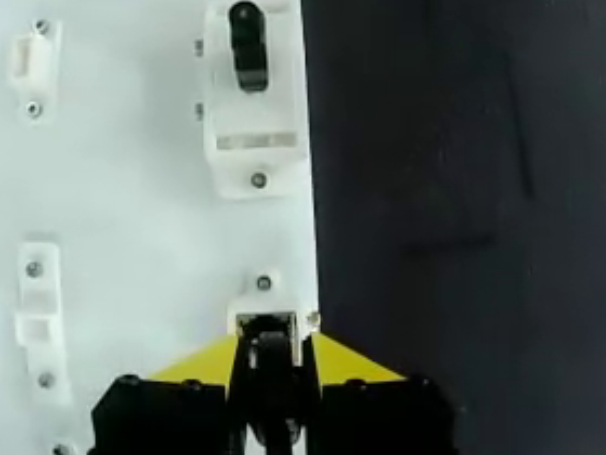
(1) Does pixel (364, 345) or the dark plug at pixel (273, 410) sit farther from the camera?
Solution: pixel (364, 345)
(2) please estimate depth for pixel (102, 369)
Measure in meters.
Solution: 0.141
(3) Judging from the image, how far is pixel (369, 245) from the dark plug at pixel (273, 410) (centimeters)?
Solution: 7.3
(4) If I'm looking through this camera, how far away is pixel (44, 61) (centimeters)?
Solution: 13.0
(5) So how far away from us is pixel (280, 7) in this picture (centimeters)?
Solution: 12.5
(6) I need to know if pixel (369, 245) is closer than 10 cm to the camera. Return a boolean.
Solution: False
